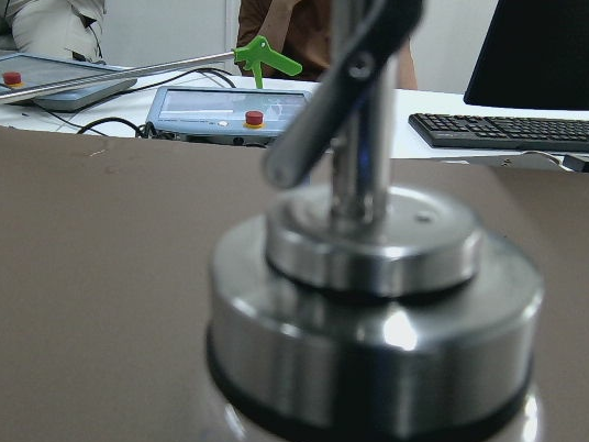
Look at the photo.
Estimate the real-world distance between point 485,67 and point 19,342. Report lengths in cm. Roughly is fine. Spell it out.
Fifty-seven centimetres
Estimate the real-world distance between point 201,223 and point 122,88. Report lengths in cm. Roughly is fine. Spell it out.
Seventy centimetres
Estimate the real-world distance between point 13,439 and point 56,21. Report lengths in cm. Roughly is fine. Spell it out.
One hundred thirty-six centimetres
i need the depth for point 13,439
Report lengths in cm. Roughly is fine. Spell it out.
Twenty-three centimetres
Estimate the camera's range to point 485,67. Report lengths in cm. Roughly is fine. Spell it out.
Sixty-two centimetres
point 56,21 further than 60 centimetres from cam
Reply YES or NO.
YES
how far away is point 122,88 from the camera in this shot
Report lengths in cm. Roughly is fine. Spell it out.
One hundred one centimetres
